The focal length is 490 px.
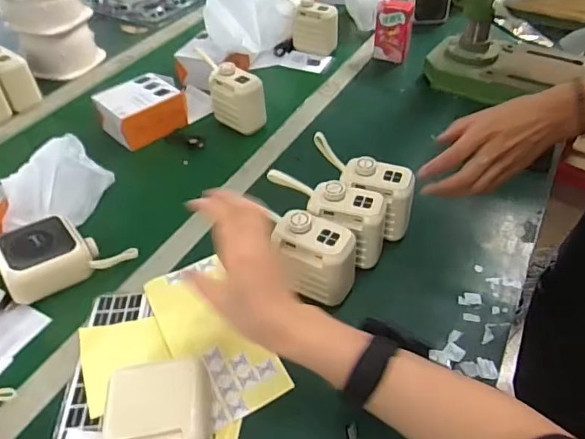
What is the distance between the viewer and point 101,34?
1.201 m

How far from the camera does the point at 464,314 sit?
21.45 inches

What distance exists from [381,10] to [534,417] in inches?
31.42

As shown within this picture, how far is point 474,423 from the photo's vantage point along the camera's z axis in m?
0.374

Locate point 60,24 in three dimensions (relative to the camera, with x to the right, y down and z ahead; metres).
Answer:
(-0.430, -0.363, 0.940)

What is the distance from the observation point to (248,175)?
752 millimetres

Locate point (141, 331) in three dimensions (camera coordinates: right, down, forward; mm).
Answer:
(-163, 122, 545)

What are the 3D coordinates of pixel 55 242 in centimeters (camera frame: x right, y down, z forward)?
(-28.2, 2.8, 60.3)

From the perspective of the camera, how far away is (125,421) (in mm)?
430

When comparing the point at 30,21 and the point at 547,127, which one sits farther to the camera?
the point at 30,21

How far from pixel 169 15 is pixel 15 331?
34.49 inches

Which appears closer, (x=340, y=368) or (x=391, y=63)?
(x=340, y=368)

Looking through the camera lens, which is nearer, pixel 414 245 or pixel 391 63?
pixel 414 245

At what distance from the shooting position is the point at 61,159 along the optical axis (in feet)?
2.274

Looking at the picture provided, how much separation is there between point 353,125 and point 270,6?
0.312m

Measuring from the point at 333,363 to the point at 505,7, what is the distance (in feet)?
2.063

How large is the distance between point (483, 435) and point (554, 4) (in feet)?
2.053

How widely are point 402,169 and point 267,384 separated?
29.5 centimetres

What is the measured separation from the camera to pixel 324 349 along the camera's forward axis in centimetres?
41.0

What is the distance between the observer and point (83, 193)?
0.687m

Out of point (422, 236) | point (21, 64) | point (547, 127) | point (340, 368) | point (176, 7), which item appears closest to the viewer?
point (340, 368)

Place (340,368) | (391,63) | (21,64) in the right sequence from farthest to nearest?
(391,63) → (21,64) → (340,368)

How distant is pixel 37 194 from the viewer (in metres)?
0.667
